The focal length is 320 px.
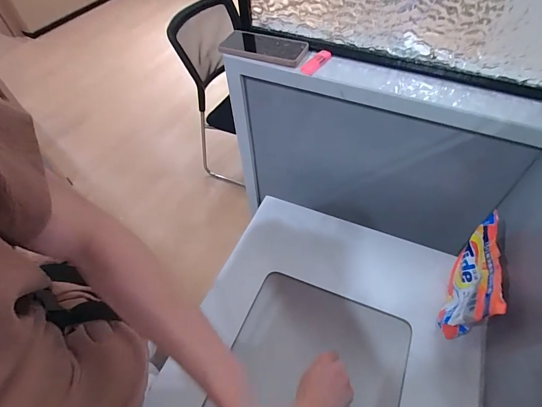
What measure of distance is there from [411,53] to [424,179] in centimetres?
25.7

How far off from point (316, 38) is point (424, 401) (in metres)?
0.679

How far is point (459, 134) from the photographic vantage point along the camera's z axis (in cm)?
54.8

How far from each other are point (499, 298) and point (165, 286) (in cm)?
44.8

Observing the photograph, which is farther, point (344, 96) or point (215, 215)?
point (215, 215)

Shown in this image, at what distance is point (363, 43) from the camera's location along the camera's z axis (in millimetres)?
584

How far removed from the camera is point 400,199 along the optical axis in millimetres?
733

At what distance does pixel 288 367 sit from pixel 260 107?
531 millimetres

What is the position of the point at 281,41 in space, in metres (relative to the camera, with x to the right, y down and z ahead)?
(0.023, -0.324, 0.643)

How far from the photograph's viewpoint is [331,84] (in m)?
0.571

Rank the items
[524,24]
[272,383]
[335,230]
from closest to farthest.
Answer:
[524,24] < [272,383] < [335,230]

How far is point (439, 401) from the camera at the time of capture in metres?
0.505

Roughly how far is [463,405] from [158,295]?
0.498 meters

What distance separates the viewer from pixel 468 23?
48.9cm

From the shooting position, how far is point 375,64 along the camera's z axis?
0.588 metres

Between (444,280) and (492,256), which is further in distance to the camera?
(444,280)

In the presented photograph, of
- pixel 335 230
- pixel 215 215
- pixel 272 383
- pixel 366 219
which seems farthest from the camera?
pixel 215 215

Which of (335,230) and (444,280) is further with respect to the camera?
(335,230)

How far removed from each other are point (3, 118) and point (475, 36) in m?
0.634

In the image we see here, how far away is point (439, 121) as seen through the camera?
0.545 m

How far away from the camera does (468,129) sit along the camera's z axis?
20.76 inches

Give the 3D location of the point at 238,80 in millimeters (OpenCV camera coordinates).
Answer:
(-62, -251, 667)

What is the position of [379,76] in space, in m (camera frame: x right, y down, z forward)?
(0.204, -0.239, 0.583)
